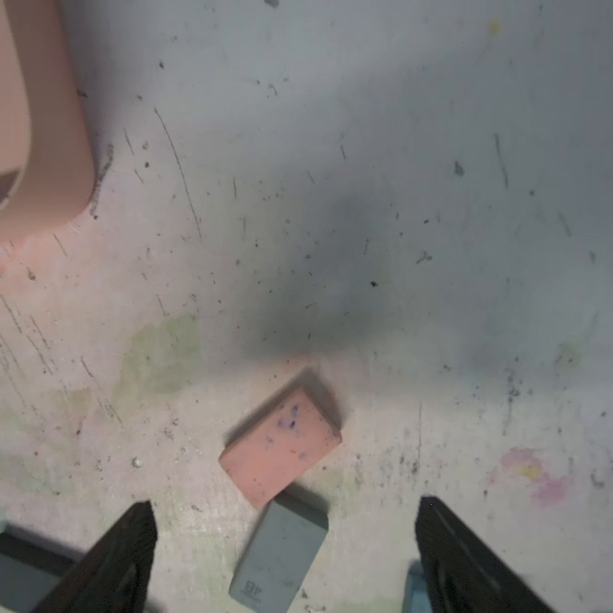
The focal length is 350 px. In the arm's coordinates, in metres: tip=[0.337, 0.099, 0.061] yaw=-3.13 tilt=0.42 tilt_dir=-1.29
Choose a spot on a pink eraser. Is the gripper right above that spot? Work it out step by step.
Pink eraser: pixel (281, 443)
Where the gripper would land: (289, 449)
Error right in the picture ≈ -0.003 m
Error up in the picture ≈ 0.002 m
Picture right, in the arm's axes = (cos(yaw), sin(yaw)) = (cos(-3.13), sin(-3.13)) = (-1.000, -0.012)
Picture up, in the arm's axes = (-sin(yaw), cos(yaw)) = (0.012, -1.000)
Move = error right * picture right + error up * picture up = -0.003 * (-1.000, -0.012) + 0.002 * (0.012, -1.000) = (0.003, -0.002) m
New position = tip + move = (0.337, 0.099) + (0.003, -0.002) = (0.340, 0.097) m
Distance to move = sqrt(0.003^2 + (-0.002)^2) = 0.004 m
Lined up (within 0.02 m)? 0.004 < 0.02, so yes
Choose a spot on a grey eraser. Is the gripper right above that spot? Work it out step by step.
Grey eraser: pixel (278, 554)
Where the gripper would land: (289, 449)
Error right in the picture ≈ -0.005 m
Error up in the picture ≈ -0.044 m
Picture right, in the arm's axes = (cos(yaw), sin(yaw)) = (cos(-3.13), sin(-3.13)) = (-1.000, -0.012)
Picture up, in the arm's axes = (-sin(yaw), cos(yaw)) = (0.012, -1.000)
Move = error right * picture right + error up * picture up = -0.005 * (-1.000, -0.012) + (-0.044) * (0.012, -1.000) = (0.004, 0.044) m
New position = tip + move = (0.337, 0.099) + (0.004, 0.044) = (0.341, 0.143) m
Distance to move = sqrt(0.004^2 + 0.044^2) = 0.044 m
Lined up (within 0.02 m)? 0.044 >= 0.02, so no
